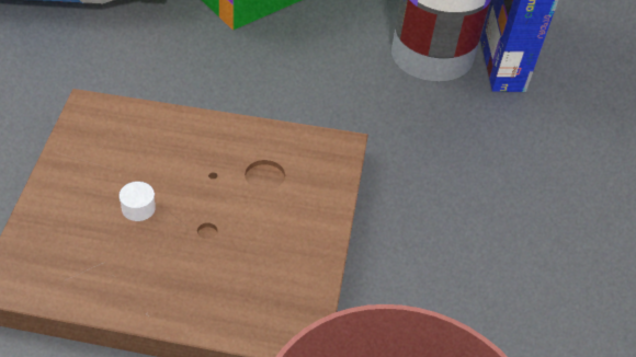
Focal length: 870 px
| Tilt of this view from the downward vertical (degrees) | 42° |
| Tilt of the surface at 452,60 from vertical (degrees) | 1° |
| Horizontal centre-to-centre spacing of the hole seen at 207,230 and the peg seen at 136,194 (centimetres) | 3.2 cm |
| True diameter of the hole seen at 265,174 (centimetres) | 1.8 cm |
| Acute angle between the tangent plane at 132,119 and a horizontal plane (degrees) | 0° |
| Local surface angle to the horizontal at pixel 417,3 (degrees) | 90° |
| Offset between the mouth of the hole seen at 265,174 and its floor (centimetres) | 0.3 cm |
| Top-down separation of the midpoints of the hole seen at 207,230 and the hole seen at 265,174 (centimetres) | 4.0 cm |
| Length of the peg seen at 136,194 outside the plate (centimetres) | 0.9 cm |
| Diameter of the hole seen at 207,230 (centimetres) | 0.9 cm |
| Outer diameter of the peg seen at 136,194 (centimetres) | 1.4 cm |
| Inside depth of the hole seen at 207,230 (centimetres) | 0.3 cm |
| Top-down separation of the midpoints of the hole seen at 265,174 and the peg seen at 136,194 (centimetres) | 5.8 cm |
